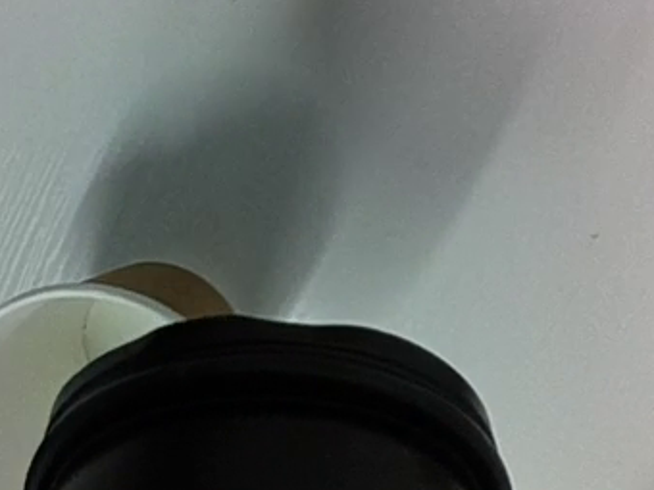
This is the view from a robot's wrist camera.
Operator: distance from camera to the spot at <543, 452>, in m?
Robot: It's 0.263 metres away.
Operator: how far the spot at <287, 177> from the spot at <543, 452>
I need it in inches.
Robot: Roughly 6.2 inches.
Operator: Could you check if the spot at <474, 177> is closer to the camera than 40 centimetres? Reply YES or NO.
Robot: YES
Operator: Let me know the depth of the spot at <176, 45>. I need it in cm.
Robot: Estimated at 23.1 centimetres.
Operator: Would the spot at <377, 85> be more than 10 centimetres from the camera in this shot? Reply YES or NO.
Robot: YES
